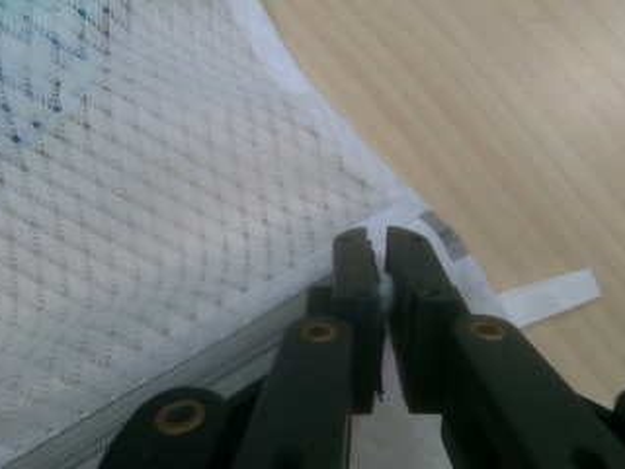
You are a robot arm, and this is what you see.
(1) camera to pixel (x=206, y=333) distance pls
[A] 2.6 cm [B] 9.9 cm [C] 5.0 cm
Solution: [B] 9.9 cm
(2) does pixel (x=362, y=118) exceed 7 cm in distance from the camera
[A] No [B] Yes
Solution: [B] Yes
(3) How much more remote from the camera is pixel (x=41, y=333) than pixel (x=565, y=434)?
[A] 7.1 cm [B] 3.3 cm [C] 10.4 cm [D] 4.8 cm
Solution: [A] 7.1 cm
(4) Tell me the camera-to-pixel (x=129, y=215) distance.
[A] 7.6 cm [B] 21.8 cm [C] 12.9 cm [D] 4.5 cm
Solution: [C] 12.9 cm
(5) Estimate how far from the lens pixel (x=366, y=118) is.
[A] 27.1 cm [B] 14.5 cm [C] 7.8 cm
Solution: [B] 14.5 cm
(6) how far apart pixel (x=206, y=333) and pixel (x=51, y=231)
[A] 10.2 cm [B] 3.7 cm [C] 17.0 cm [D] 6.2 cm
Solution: [D] 6.2 cm
